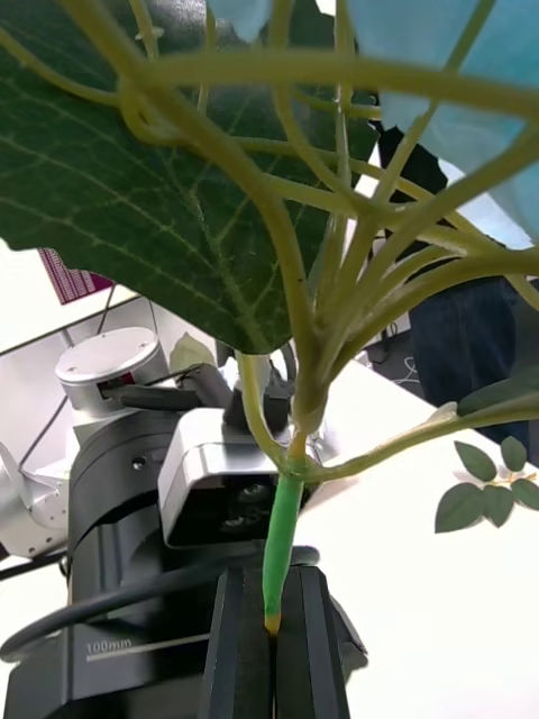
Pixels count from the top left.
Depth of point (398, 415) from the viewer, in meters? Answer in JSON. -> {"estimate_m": 0.699}
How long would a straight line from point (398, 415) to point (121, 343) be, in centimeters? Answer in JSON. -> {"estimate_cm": 52.3}
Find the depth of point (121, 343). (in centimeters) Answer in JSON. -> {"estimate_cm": 28.6}
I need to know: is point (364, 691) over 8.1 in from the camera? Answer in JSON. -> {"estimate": true}
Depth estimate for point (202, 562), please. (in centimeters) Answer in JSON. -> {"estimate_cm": 15.5}
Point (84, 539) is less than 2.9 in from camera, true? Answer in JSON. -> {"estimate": false}
